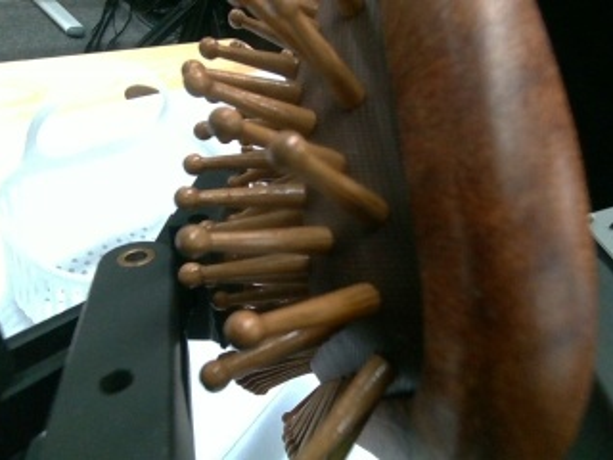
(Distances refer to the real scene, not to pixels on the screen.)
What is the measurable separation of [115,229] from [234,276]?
25.9 cm

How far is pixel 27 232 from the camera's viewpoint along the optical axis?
9.31 inches

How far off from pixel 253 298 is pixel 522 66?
6.7 cm

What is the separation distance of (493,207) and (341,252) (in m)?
0.033

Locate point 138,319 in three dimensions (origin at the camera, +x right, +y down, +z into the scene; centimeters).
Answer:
(-2.7, 1.5, 6.7)

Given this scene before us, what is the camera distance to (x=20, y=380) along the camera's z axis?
0.067m

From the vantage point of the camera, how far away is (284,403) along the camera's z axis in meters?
0.292

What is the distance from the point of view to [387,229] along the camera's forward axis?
0.218 ft

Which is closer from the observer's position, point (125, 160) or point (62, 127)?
point (125, 160)

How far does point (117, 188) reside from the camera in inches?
11.28

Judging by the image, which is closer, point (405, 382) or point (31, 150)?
point (405, 382)

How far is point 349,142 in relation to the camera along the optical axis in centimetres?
7.4

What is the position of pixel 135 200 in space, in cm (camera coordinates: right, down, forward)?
(-12.8, -2.2, 30.7)

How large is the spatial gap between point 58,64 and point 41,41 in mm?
1216

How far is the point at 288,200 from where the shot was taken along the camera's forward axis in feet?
0.276

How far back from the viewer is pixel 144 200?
12.37 inches

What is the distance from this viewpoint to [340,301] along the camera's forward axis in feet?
0.223

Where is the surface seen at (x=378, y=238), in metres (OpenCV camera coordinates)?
(0.012, 0.001, 0.068)

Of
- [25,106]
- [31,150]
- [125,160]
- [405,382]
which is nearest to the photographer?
[405,382]

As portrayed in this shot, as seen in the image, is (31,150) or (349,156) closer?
(349,156)

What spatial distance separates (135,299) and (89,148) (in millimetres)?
199

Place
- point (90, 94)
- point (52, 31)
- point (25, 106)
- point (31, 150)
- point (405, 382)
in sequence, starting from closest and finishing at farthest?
point (405, 382), point (31, 150), point (25, 106), point (90, 94), point (52, 31)

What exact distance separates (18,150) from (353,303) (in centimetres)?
35.4
